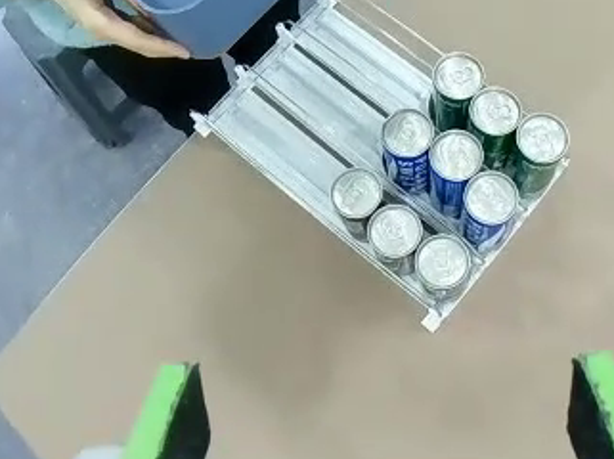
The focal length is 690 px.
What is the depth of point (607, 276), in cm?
74.1
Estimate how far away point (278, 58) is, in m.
0.85
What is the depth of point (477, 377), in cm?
71.3
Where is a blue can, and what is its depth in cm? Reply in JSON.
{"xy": [490, 199], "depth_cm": 63.1}
